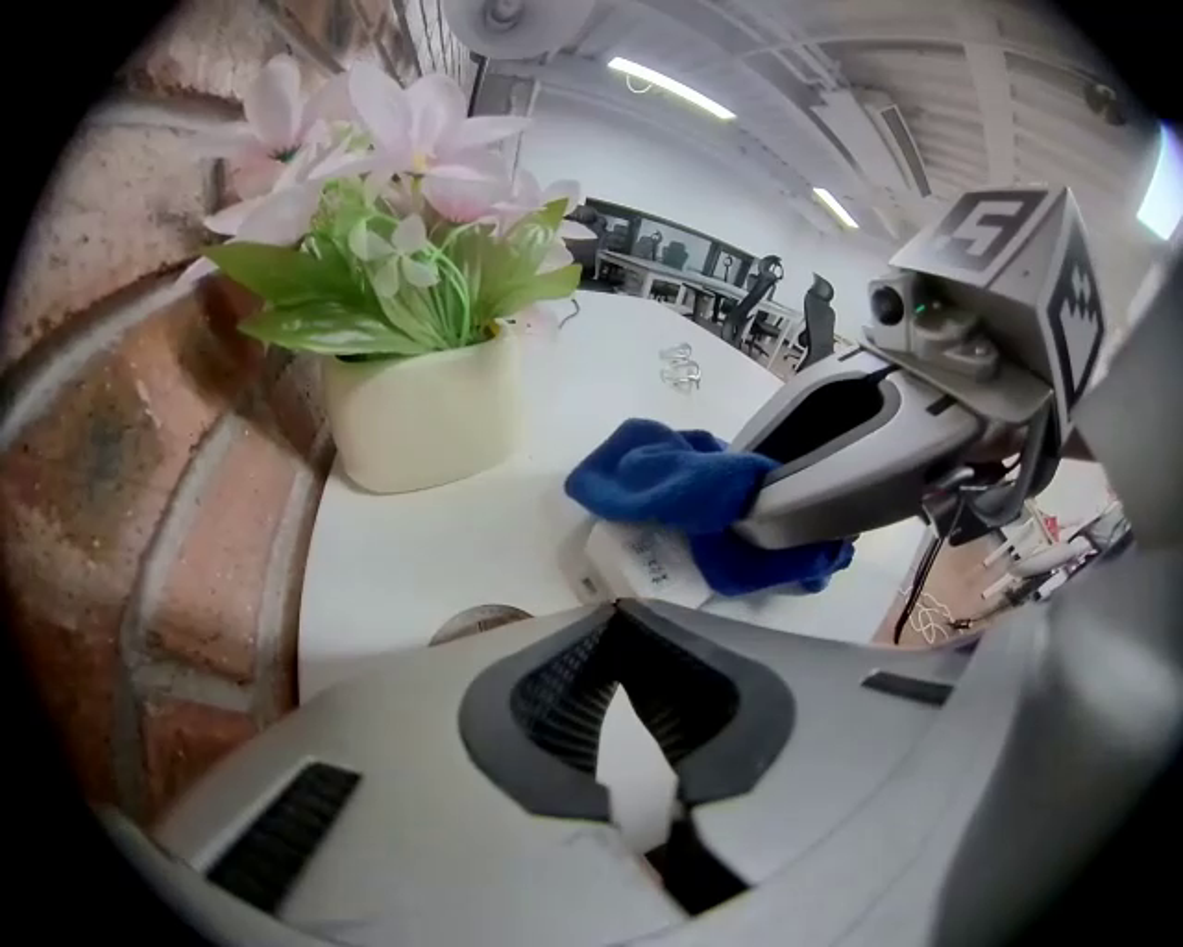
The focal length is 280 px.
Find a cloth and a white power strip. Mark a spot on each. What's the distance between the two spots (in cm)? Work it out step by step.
Cloth: pixel (675, 487), depth ≈ 10.5 cm
White power strip: pixel (638, 557), depth ≈ 11.6 cm
Offset in the image plane ≈ 3.4 cm
Depth offset = 11.6 - 10.5 = 1.1 cm
Straight-line distance = √(offset in the image plane² + depth offset²) = √(3.4² + 1.1²) = 3.6 cm
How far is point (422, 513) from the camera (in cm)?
13.6
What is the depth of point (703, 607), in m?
0.135
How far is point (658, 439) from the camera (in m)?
0.133
